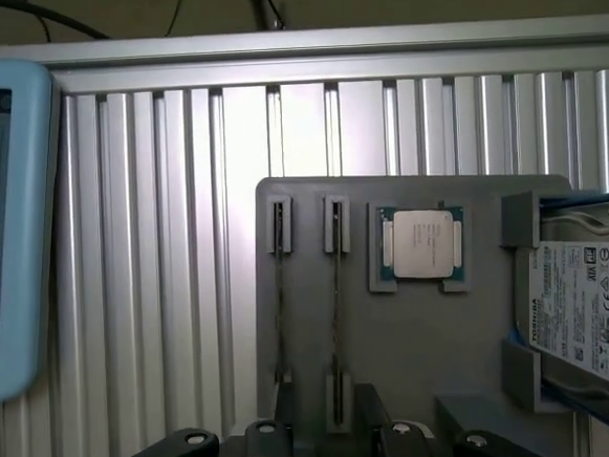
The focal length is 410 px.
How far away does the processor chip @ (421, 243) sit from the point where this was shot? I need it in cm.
About 26.0 centimetres.
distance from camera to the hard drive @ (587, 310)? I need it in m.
It's about 0.198 metres away.
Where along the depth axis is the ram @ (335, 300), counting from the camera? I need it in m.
That's 0.269 metres.
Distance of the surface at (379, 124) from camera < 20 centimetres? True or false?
False.
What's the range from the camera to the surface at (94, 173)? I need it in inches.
I'd say 11.1 inches.
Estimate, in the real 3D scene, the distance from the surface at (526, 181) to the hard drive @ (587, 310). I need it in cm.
About 10.6 centimetres apart.
